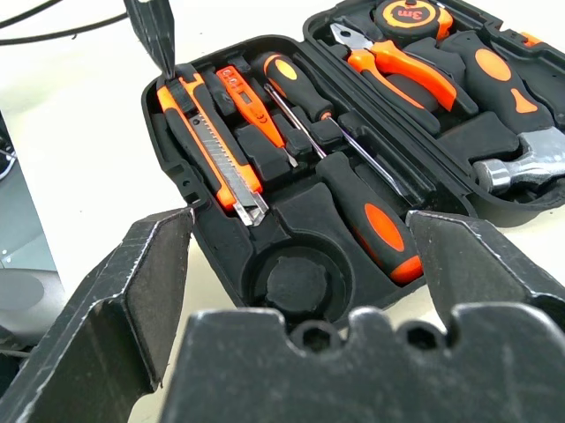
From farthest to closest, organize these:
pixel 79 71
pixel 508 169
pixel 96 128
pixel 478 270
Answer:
pixel 79 71, pixel 96 128, pixel 508 169, pixel 478 270

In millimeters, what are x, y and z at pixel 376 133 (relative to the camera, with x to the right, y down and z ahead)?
(64, -50, 226)

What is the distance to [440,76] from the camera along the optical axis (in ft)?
0.798

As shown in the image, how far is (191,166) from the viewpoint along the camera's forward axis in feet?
0.752

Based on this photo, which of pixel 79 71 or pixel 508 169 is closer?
pixel 508 169

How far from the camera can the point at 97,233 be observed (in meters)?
0.232

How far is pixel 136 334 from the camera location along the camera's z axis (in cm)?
6.1

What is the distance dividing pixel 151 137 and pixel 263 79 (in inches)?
3.96

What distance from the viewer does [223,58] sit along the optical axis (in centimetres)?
28.8

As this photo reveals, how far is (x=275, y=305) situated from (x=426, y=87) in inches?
7.40

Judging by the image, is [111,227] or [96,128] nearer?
[111,227]

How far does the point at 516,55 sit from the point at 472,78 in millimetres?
46

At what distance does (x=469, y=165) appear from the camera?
0.201m

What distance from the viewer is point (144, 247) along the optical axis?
6.8 cm

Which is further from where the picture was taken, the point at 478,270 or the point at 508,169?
the point at 508,169

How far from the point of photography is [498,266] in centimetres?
6.4

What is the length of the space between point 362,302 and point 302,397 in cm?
13.3

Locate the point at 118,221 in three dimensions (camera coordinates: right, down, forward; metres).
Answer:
(-0.108, 0.007, 0.236)

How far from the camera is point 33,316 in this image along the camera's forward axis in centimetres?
34.4

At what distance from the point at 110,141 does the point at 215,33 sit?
0.509 ft

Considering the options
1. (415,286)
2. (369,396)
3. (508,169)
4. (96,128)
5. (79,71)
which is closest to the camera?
(369,396)

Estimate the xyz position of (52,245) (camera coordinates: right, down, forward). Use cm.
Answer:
(-15.0, 2.3, 23.0)

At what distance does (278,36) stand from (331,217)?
18.0 centimetres
